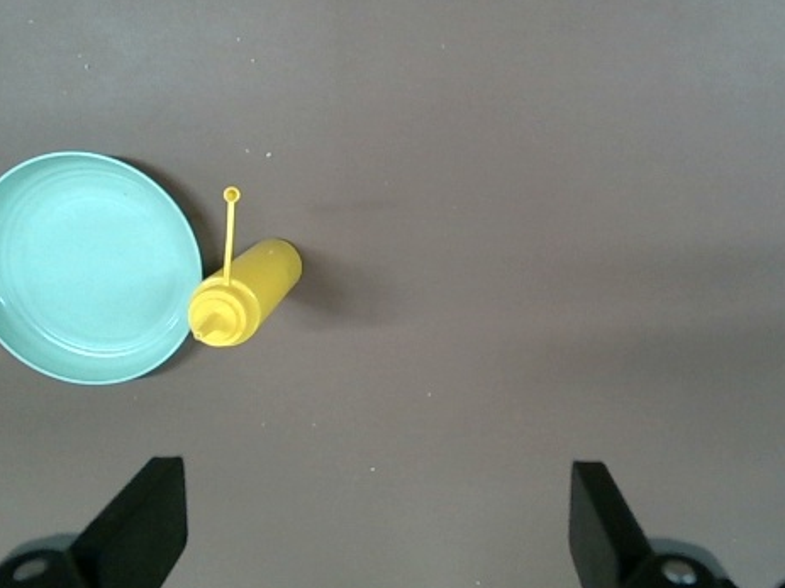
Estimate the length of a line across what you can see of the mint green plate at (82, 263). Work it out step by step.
True size ≈ 19.5 cm
Edge pixels: (55, 376), (107, 159)
Size in the image = sqrt((107 - 55)^2 + (376 - 159)^2) = 223 px
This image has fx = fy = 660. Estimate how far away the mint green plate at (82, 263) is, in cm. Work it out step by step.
Distance from the camera = focal length * true size / size in the image = 660 * 19.5 / 223 = 57.7 cm
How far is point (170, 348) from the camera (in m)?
0.551
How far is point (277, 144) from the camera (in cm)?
54.3
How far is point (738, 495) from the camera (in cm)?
59.1
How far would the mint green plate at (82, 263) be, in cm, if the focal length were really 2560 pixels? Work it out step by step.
Distance from the camera = focal length * true size / size in the image = 2560 * 19.5 / 223 = 223.9 cm
